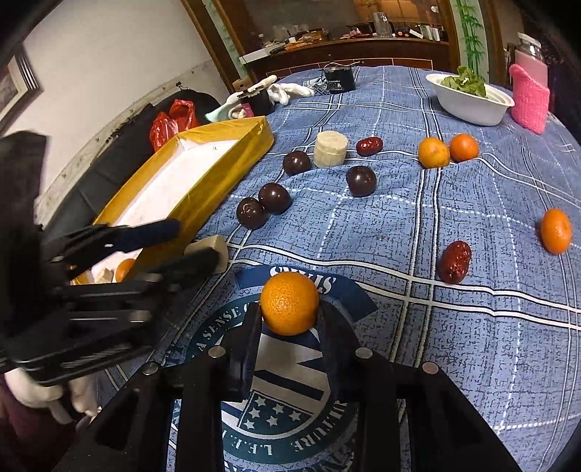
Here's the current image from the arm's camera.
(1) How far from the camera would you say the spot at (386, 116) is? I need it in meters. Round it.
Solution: 0.26 m.
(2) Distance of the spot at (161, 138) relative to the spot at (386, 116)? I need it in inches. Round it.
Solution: 36 in.
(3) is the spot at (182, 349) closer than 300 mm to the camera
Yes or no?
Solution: Yes.
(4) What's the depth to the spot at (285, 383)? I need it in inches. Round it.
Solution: 4 in.
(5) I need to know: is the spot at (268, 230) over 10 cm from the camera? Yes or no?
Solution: Yes.
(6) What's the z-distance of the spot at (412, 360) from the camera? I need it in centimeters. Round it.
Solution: 10 cm.
